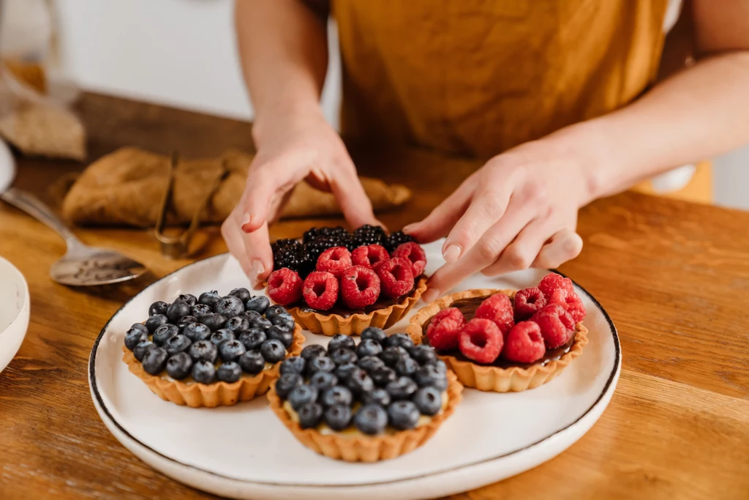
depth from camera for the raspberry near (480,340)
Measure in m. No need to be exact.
0.53 m or so.
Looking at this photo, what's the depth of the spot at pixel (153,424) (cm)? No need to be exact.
About 51 cm from the camera.
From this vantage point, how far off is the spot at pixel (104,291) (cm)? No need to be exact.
Approximately 63 cm.
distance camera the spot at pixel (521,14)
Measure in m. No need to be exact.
Maybe 0.67 m.
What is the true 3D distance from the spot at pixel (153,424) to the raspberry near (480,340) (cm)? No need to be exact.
17 cm
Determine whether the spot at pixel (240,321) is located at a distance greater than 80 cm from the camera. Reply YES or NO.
NO
